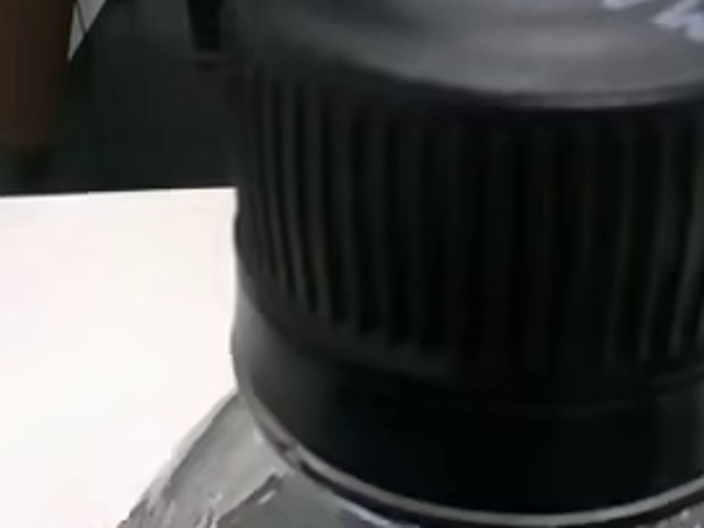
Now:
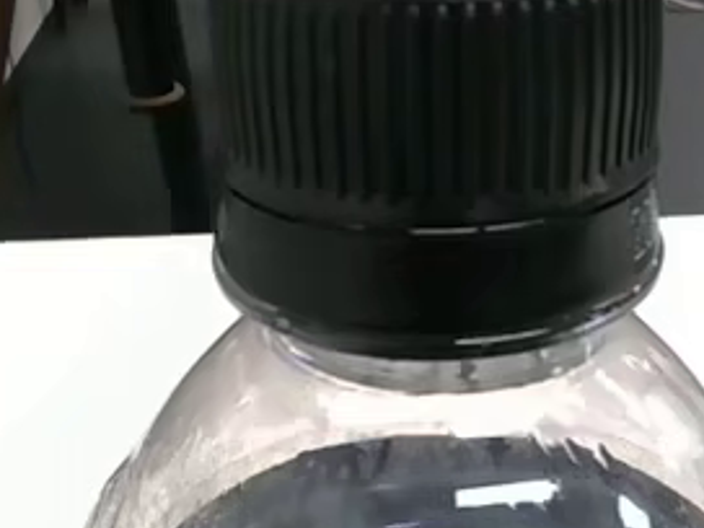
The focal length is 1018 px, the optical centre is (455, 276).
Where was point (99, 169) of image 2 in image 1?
[168, 134]
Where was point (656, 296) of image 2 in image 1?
out of view
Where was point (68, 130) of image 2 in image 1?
[138, 96]
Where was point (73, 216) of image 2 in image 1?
[143, 180]
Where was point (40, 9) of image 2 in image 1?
out of view
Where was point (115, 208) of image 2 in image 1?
[184, 172]
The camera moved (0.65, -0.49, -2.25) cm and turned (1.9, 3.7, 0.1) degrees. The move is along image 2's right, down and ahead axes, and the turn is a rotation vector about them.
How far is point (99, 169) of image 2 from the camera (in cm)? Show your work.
Match in image 1: (168, 134)
Lens distortion: small
Without the rotation = (168, 134) rotated by (-1.9, -3.7, -0.1) degrees = (97, 166)
Parallax in y = 166 - 169 = -3 px, too small to triangulate
Estimated depth ≈ 230.8 cm
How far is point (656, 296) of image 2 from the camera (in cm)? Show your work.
Match in image 1: out of view, so can't triangulate
Estimated depth ≈ 38.9 cm
